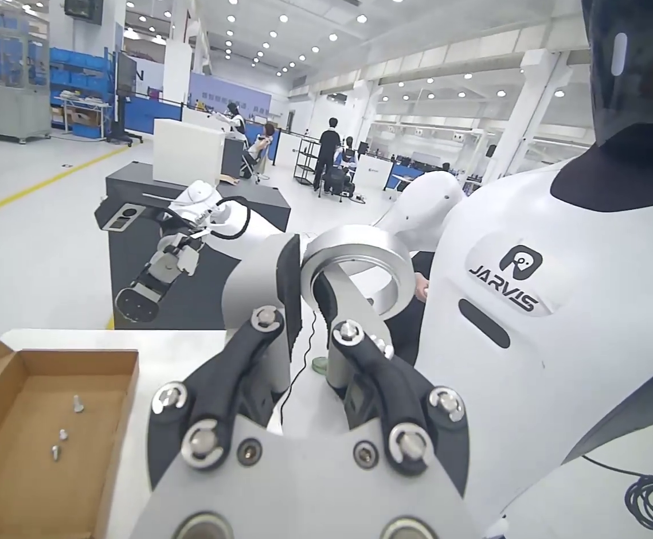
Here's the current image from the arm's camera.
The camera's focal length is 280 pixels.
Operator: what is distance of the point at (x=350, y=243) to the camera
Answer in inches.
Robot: 4.7in
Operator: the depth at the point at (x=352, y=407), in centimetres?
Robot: 8.9cm
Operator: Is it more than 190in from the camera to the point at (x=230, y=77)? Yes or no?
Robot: Yes
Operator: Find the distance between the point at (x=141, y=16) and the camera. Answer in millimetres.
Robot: 5403mm
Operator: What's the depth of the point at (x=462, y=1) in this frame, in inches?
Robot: 187.1in
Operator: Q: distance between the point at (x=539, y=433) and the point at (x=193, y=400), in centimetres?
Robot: 35.3cm
